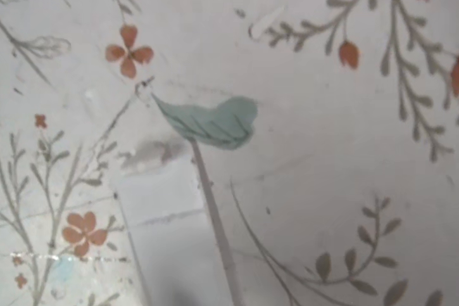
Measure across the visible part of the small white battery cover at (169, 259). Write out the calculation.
True span ≈ 2.6 cm
Edge pixels: (138, 267), (226, 245)
Apparent span = sqrt((226 - 138)^2 + (267 - 245)^2) = 91 px
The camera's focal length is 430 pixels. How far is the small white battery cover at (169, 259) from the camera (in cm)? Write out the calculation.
Depth = focal length * true span / apparent span = 430 * 2.6 / 91 = 12.3 cm
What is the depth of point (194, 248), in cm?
11.8
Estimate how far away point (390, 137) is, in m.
0.108
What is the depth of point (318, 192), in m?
0.112
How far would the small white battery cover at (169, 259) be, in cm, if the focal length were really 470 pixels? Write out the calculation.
Depth = focal length * true span / apparent span = 470 * 2.6 / 91 = 13.4 cm
